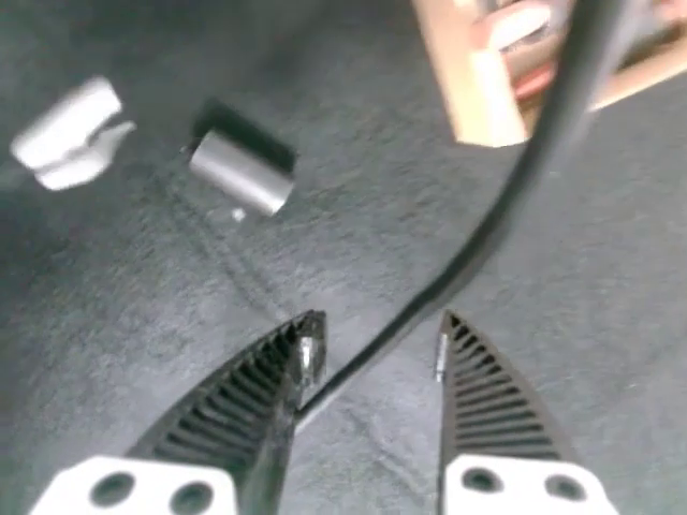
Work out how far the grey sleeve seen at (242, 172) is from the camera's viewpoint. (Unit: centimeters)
approximately 19.2 centimeters
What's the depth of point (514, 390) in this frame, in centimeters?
approximately 9.8 centimeters
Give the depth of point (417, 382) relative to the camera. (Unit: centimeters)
approximately 24.5 centimeters
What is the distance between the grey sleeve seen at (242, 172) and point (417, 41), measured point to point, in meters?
approximately 0.093 meters
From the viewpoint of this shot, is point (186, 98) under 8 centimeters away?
no
